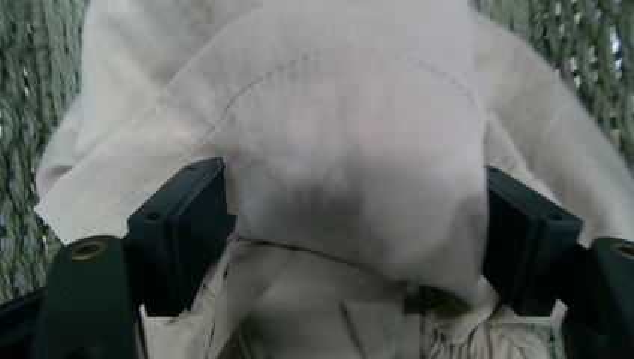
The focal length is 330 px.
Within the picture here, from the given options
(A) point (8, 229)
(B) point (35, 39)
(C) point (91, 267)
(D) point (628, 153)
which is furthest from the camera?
(B) point (35, 39)

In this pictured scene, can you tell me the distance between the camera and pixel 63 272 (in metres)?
0.060

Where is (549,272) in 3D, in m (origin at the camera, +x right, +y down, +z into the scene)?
(0.051, 0.021, 0.071)

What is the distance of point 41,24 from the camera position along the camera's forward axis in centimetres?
16.1

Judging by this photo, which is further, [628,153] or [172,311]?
[628,153]

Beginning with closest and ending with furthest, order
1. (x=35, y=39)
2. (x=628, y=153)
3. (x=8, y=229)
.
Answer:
(x=628, y=153) → (x=8, y=229) → (x=35, y=39)

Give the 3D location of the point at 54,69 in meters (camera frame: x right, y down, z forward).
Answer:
(-0.133, -0.056, 0.163)

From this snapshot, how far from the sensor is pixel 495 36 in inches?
5.37

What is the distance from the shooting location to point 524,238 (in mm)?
71

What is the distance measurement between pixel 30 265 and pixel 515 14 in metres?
0.261

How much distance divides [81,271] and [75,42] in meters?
0.156

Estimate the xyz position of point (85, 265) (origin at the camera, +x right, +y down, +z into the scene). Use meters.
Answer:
(-0.044, 0.016, 0.062)

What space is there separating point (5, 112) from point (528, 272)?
198 millimetres

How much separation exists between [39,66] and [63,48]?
14 millimetres

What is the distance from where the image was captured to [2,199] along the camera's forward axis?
13.5cm

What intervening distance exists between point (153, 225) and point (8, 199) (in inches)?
4.68

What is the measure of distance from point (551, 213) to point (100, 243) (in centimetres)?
9.7

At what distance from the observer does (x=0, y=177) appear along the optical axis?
13.4cm

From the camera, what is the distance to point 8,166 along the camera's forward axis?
5.43 inches

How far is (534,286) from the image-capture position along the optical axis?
0.235ft

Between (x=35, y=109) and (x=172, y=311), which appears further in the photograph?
(x=35, y=109)

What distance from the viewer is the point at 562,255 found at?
7.0cm

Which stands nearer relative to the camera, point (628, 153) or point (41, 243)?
point (628, 153)
